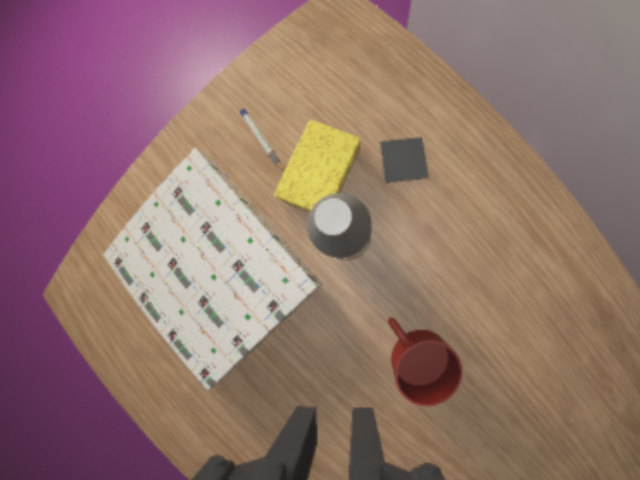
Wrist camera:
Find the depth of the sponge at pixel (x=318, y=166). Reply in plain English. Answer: Roughly 19.4 inches.
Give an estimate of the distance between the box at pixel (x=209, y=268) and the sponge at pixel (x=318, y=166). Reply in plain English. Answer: They're about 7.5 inches apart.
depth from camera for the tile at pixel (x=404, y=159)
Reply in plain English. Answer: The depth is 20.0 inches.
